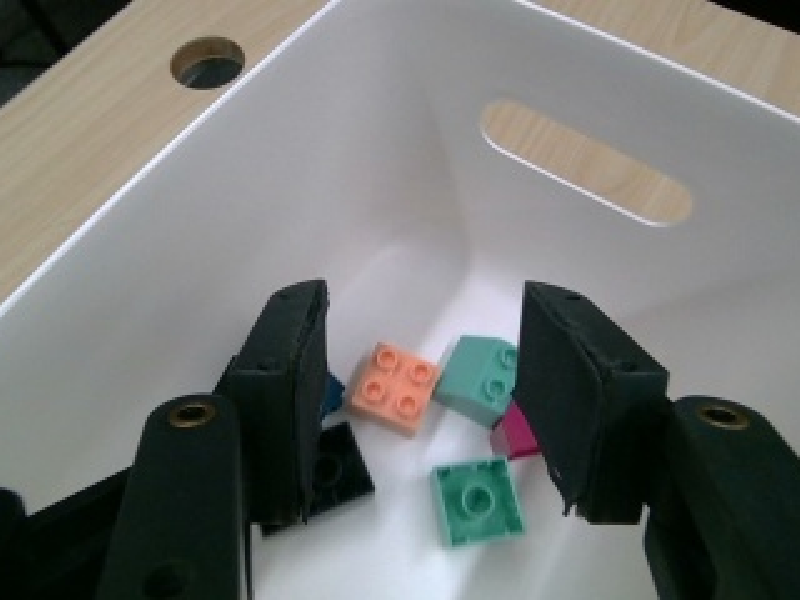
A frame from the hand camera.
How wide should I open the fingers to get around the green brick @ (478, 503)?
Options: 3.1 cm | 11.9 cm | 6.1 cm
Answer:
3.1 cm
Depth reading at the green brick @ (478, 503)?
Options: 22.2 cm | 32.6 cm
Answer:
22.2 cm
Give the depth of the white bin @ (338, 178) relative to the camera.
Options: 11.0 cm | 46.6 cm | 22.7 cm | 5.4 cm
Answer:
22.7 cm
